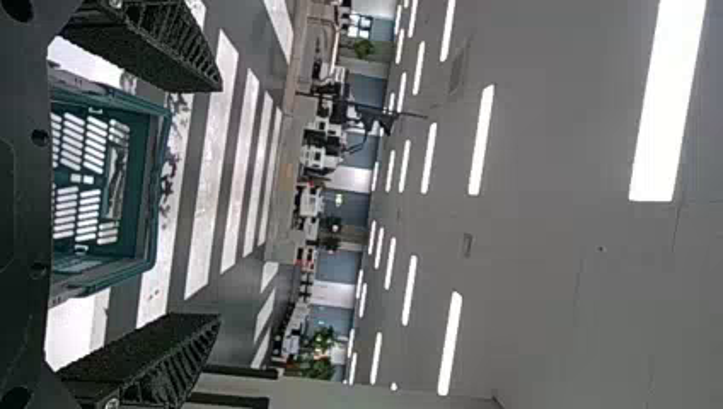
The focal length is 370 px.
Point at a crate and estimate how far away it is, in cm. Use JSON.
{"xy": [111, 128], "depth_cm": 44.5}
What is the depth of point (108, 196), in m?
0.459
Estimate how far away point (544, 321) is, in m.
2.600
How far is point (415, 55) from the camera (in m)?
9.496
